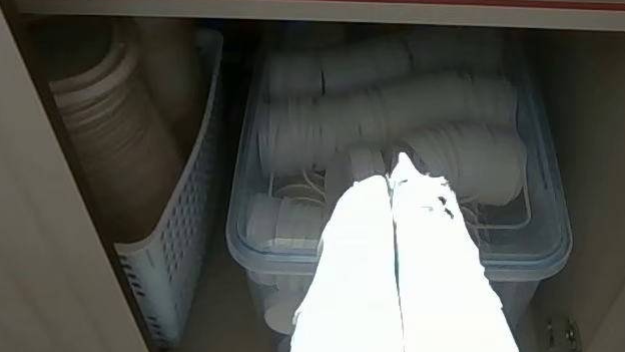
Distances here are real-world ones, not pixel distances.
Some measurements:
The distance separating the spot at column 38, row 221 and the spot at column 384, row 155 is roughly 32.1 cm.
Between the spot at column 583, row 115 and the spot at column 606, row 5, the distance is 17.3 cm.
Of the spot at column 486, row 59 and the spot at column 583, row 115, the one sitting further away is the spot at column 486, row 59.
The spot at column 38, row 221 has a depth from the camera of 45.4 cm.
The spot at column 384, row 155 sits 63.6 cm from the camera.
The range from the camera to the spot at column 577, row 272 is 59.6 cm.
